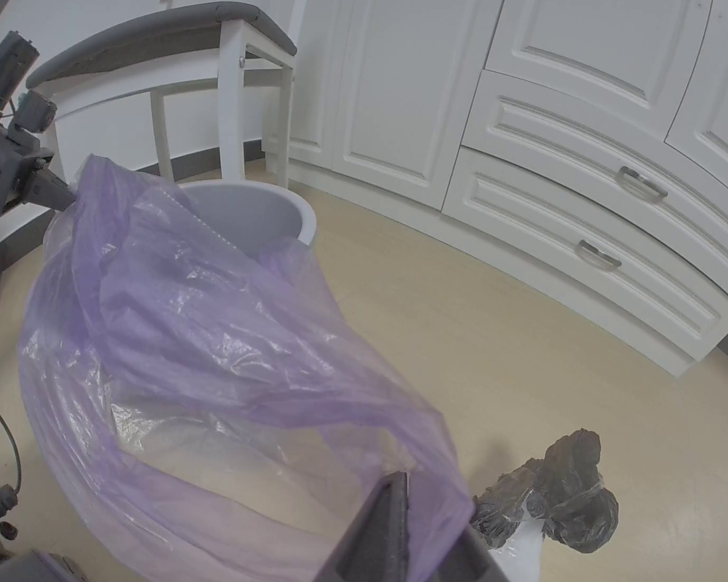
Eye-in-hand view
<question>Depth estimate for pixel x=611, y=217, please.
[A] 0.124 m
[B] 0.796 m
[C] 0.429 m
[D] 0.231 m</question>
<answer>C</answer>
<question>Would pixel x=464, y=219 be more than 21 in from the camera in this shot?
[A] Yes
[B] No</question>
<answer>A</answer>
